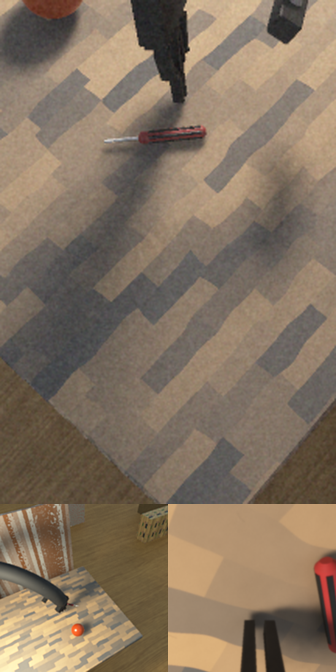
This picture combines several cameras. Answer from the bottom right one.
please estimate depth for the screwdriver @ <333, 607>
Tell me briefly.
Maybe 136 millimetres.
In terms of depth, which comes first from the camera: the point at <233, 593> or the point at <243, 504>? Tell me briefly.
the point at <243, 504>
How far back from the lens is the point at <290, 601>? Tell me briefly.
Approximately 142 millimetres.
